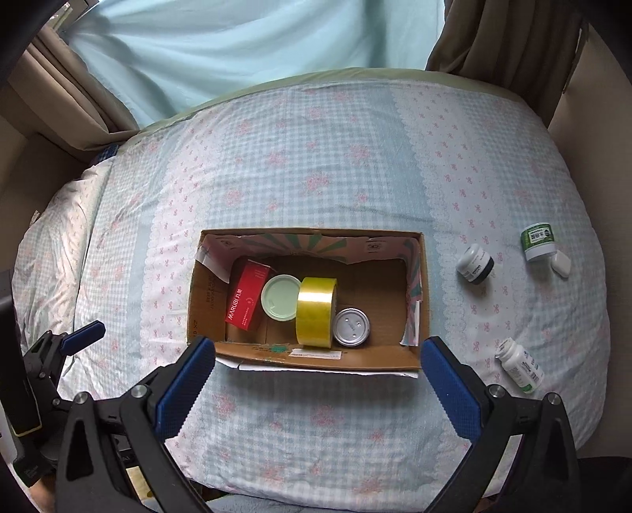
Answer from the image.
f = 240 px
The yellow tape roll is approximately 4.8 centimetres in width.
The span of the yellow tape roll along its longest direction is 8.8 centimetres.
In the real scene, the white bottle @ (510, 358) and the pill bottle @ (474, 264) are separated by 16.7 centimetres, point to point.
